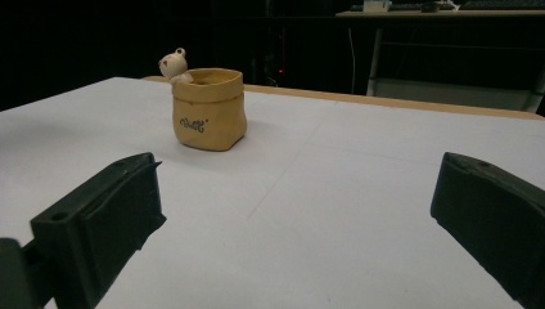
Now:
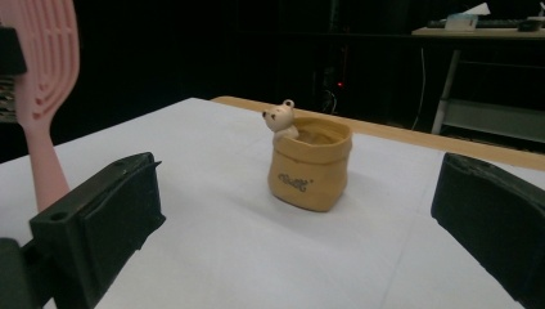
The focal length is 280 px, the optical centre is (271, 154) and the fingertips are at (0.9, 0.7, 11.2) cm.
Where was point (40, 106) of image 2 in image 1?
out of view
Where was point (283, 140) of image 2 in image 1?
[178, 86]
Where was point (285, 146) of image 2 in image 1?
[180, 90]
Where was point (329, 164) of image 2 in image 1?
[220, 102]
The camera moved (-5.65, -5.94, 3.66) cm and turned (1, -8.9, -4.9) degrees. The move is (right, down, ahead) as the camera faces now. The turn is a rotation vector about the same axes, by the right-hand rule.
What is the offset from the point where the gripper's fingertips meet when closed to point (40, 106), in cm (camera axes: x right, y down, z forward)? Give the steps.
Same point in image 1: out of view, so can't triangulate
Depth by eye ≈ 17.2 cm
Right of the camera ≈ -14.4 cm
Down from the camera ≈ -3.0 cm
From the fingertips = (right, down, depth) - fingertips = (-14.4, -3.0, 17.2) - (0.9, 0.7, 11.2) = (-15.3, -3.7, 6.0) cm
Is that point where the fingertips would close? no
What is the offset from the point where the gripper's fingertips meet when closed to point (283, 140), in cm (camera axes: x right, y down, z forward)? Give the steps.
Same point in image 1: (178, 86)
Lens distortion: small
Without the rotation = (178, 86) rotated by (-1, 8.9, 4.9) degrees = (230, 88)
Shift in x = 230 - 283 = -53 px
Pixels from centre = 230 - 271 = -41 px
Depth = (focal length * move right - pixels from centre * move ahead) / shift = (280 * (-5.65) - (-41) * 3.66) / (-53) = (-1582 - (-150.06)) / (-53) = -1431.94 / (-53) = 27.0 cm
Right of the camera = (x - centre x) * depth / focal length = (283 - 271) * 27.0 / 280 = 1.2 cm
Down from the camera = (y - centre y) * depth / focal length = (140 - 154) * 27.0 / 280 = -1.4 cm
From the fingertips = (right, down, depth) - fingertips = (1.2, -1.4, 27.0) - (0.9, 0.7, 11.2) = (0.3, -2.1, 15.8) cm
Is that point where the fingertips would close? no
